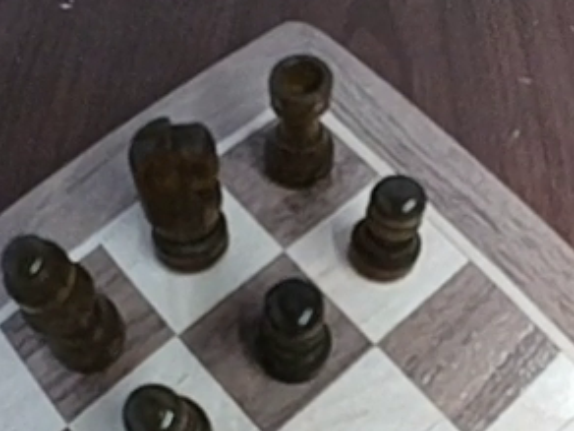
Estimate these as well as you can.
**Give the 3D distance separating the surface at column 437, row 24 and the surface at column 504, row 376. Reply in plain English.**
Straight-line distance, the surface at column 437, row 24 to the surface at column 504, row 376: 13.1 cm.

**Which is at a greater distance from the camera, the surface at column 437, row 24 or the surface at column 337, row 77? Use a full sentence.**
Looking at the surface at column 437, row 24 and the surface at column 337, row 77, the one further back is the surface at column 437, row 24.

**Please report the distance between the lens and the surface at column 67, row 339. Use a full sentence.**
The image puts the surface at column 67, row 339 at a depth of 12.5 cm.

